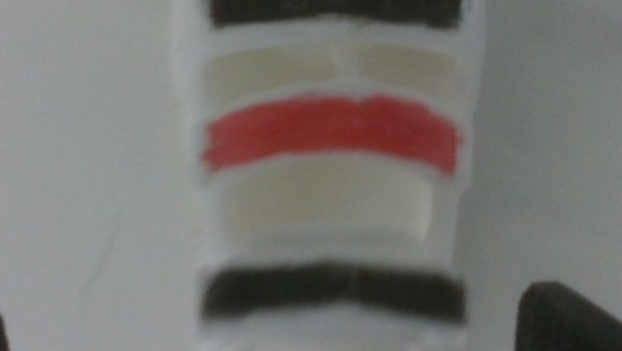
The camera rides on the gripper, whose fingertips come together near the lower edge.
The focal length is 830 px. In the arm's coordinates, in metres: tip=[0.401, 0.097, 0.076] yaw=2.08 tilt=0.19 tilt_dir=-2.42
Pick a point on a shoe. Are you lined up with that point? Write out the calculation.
Shoe: at (331, 129)
Going straight down, the gripper lands at: (277, 349)
Offset right in the image ≈ 0.009 m
Offset up in the image ≈ 0.032 m
Image right, in the arm's axes = (cos(yaw), sin(yaw)) = (cos(2.08), sin(2.08)) = (-0.487, 0.873)
Image up, in the arm's axes = (-sin(yaw), cos(yaw)) = (-0.873, -0.487)
Move = offset right × image right + offset up × image up = 0.009 × (-0.487, 0.873) + 0.032 × (-0.873, -0.487) = (-0.032, -0.008) m
Target = tip + move = (0.401, 0.097) + (-0.032, -0.008) = (0.369, 0.089) m
Length of the move = √((-0.032)² + (-0.008)²) = 0.033 m
Lined up (within 0.02 m)? 0.033 ≥ 0.02, so no
